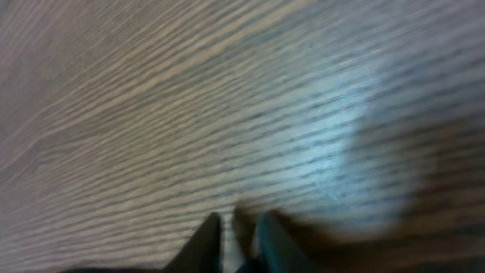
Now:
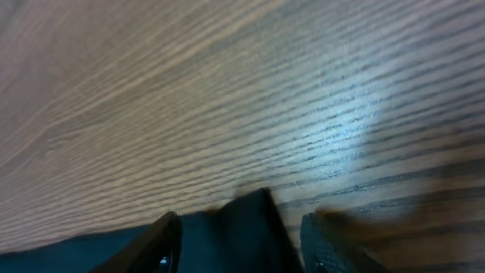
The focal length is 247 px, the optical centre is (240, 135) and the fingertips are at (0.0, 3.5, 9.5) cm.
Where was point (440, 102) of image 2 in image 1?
out of view
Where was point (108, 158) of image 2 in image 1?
[111, 175]
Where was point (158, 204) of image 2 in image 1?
[175, 235]
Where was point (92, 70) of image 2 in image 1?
[93, 71]
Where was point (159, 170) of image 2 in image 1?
[176, 193]
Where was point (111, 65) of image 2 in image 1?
[116, 65]
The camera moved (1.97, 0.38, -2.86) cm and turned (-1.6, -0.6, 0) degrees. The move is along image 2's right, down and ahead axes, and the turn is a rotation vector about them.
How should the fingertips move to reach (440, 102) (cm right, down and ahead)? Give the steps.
Match in image 1: out of view, so can't triangulate
Depth ≈ 8.5 cm
Right of the camera = (x - centre x) · depth / focal length = (440 - 240) · 8.5 / 247 = 6.9 cm
Down from the camera = (y - centre y) · depth / focal length = (102 - 135) · 8.5 / 247 = -1.1 cm
From the fingertips = (right, down, depth) - fingertips = (6.9, -1.1, 8.5) - (0.0, 3.5, 9.5) = (6.9, -4.6, -1.0) cm
Would the fingertips close on that exact spot? no
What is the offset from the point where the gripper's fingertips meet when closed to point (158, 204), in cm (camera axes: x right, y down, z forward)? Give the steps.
Match in image 1: (175, 235)
Lens distortion: small
Without the rotation = (175, 235) rotated by (1.6, 0.6, 0) degrees = (178, 227)
Disparity in y = 227 - 204 = 23 px
Pixels from centre = 227 - 135 = 92 px
Depth = (focal length · move down - pixels from centre · move ahead) / disparity = (247 · 0.38 - 92 · (-2.86)) / 23 = (93.86 - (-263.12)) / 23 = 356.98 / 23 = 15.5 cm
Right of the camera = (x - centre x) · depth / focal length = (158 - 240) · 15.5 / 247 = -5.1 cm
Down from the camera = (y - centre y) · depth / focal length = (204 - 135) · 15.5 / 247 = 4.3 cm
From the fingertips = (right, down, depth) - fingertips = (-5.1, 4.3, 15.5) - (0.0, 3.5, 9.5) = (-5.1, 0.8, 6.0) cm
Would the fingertips close on that exact spot? no
